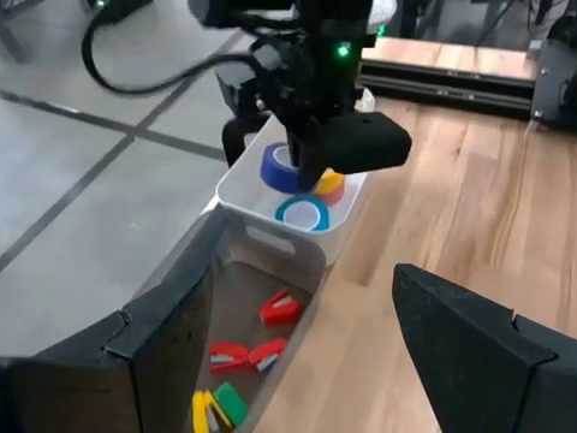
1. So how far away from us is the cyan roll at (x=302, y=215) in this picture? A rough figure will do. Tell me briefly.
46 cm, roughly.
2. Length of the straight line joining pixel (x=254, y=148) and the cyan roll at (x=302, y=215)? A rough figure will do. Tell me briefly.
Estimated: 10 cm.
3. Based on this photo, what's the distance between pixel (x=392, y=188) and pixel (x=126, y=273)? A rough figure will do. Tell me briefly.
roughly 133 cm
4. Depth reading at pixel (x=129, y=237)? A rough figure will do. Tell me briefly.
Estimated at 167 cm.
5. From where the camera is, is pixel (x=254, y=148) the more distant one compared to pixel (x=126, y=273)? (Y/N)
N
6. Which is farther out, pixel (x=521, y=282) or pixel (x=392, y=188)? Tell me briefly.
Pixel (x=392, y=188), I'd say.
7. Does pixel (x=465, y=249) lie farther from the camera than pixel (x=273, y=379)? (Y/N)
Y
